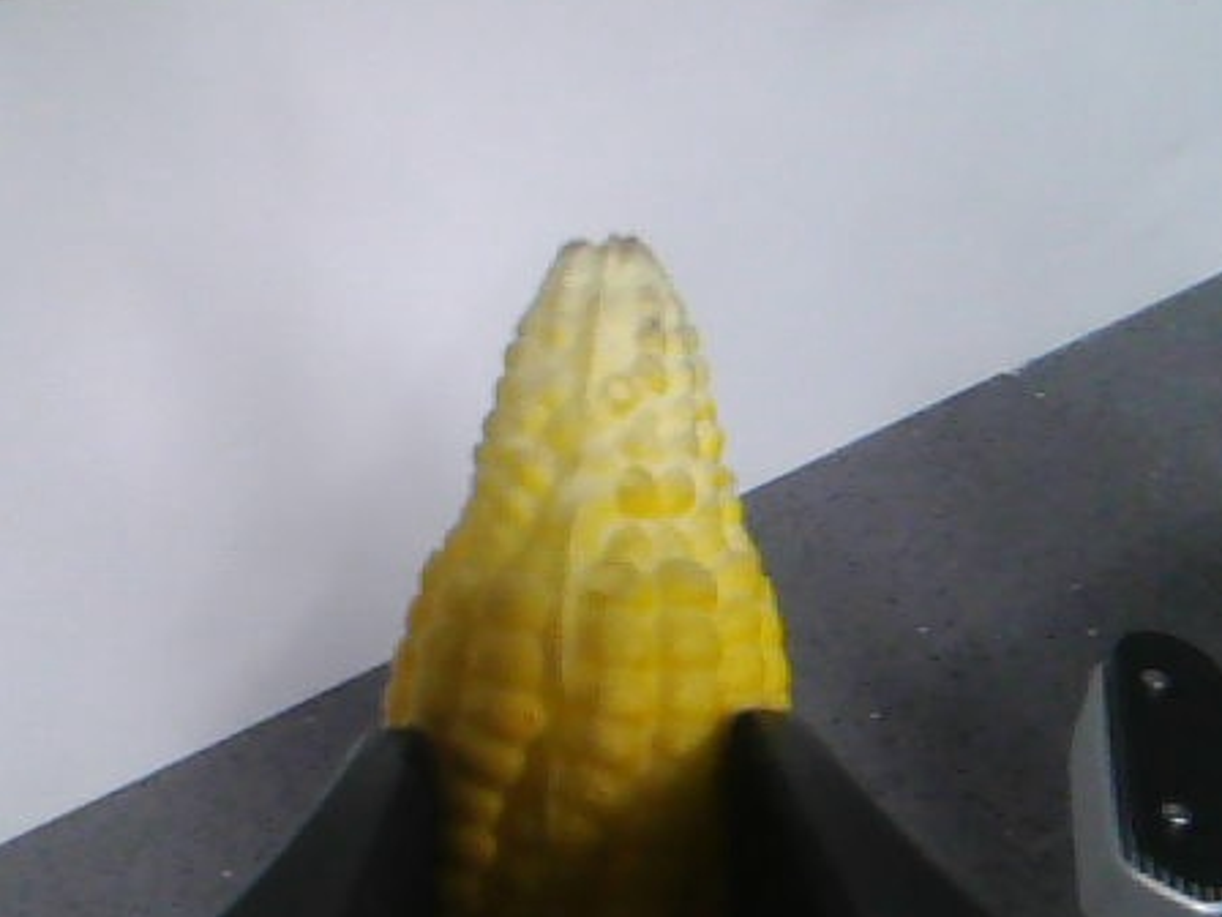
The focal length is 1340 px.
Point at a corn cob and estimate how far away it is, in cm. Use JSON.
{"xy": [593, 618], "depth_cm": 10.9}
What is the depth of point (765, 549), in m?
0.660
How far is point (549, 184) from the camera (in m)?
0.509
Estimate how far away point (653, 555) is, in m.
0.111
